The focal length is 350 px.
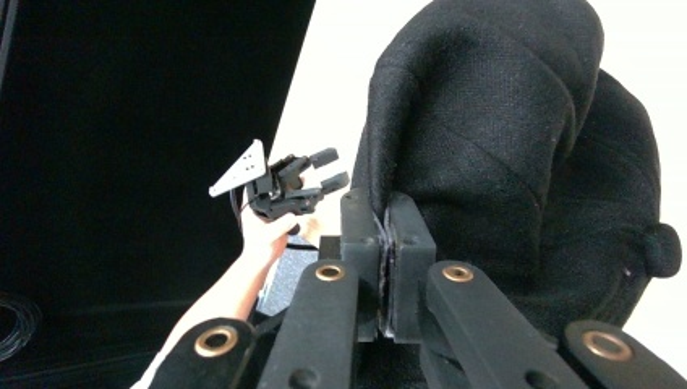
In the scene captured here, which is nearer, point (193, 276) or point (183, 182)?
point (183, 182)

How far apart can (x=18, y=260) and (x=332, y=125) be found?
1.15 m

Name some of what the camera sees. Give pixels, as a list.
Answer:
- cap (501,162)

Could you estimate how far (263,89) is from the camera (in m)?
1.37

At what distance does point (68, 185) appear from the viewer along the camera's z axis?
1099 mm

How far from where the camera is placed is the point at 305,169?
510mm

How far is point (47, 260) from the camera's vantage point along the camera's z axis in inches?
45.25

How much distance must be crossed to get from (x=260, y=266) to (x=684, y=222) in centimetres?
47.1

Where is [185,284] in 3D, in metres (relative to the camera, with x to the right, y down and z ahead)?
(-0.675, 0.388, 1.505)

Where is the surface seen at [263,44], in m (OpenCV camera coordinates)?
(-0.295, -0.554, 1.301)

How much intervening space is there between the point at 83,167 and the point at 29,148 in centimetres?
13.6

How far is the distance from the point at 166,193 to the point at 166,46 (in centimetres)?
51.3

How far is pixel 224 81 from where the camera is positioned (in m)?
1.26

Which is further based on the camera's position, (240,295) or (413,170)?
(240,295)

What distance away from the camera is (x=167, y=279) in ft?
4.74

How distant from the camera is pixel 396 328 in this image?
0.08 metres

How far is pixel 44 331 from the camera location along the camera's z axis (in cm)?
122.8
